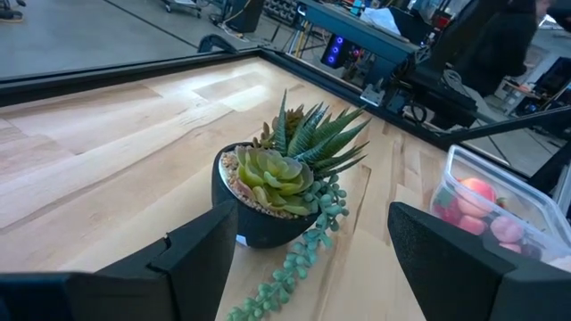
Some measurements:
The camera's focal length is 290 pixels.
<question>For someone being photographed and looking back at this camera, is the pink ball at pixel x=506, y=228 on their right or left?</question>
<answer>left</answer>
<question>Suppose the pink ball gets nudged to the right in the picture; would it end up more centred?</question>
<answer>no</answer>
